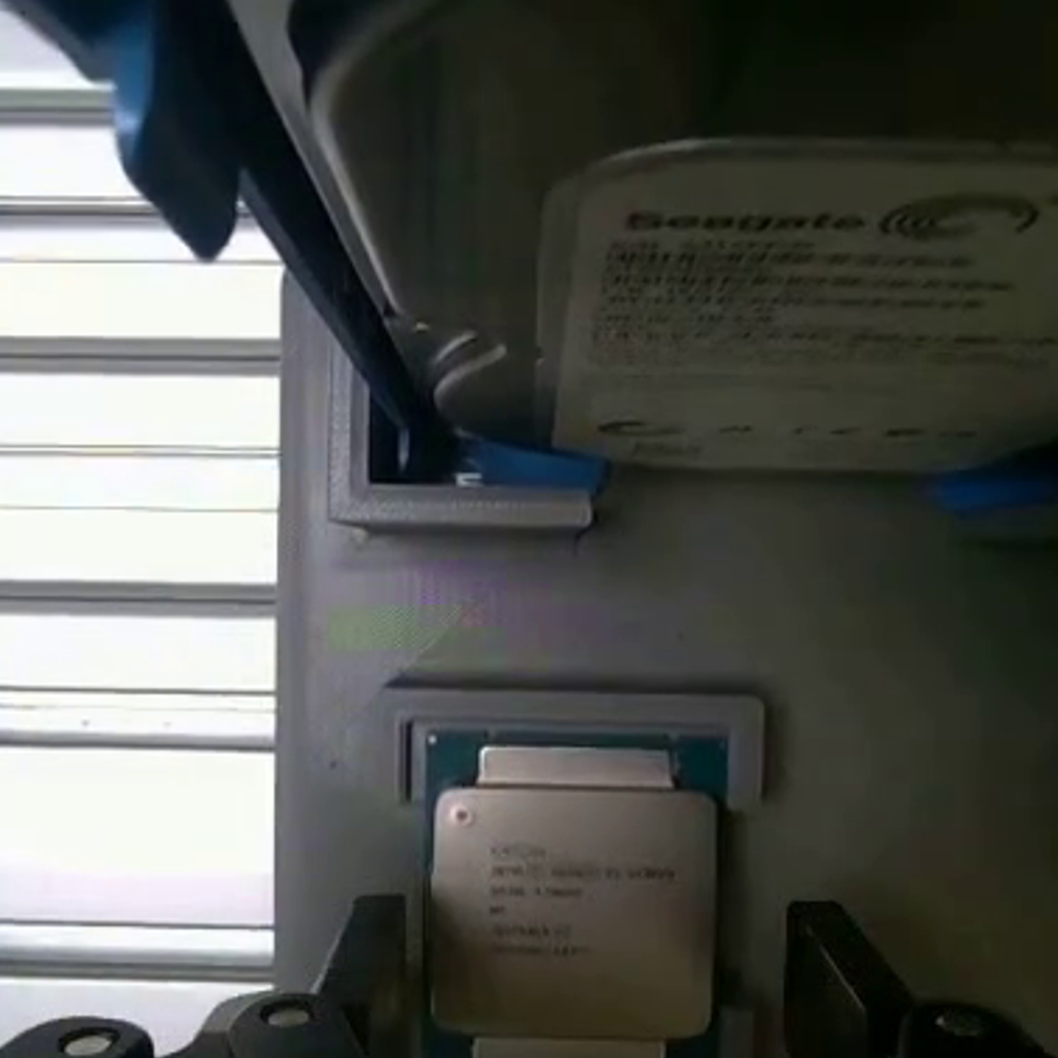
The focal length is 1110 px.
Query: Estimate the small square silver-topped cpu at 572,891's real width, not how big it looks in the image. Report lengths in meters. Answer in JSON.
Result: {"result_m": 0.041}
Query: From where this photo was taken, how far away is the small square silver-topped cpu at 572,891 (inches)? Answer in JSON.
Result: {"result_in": 6.4}
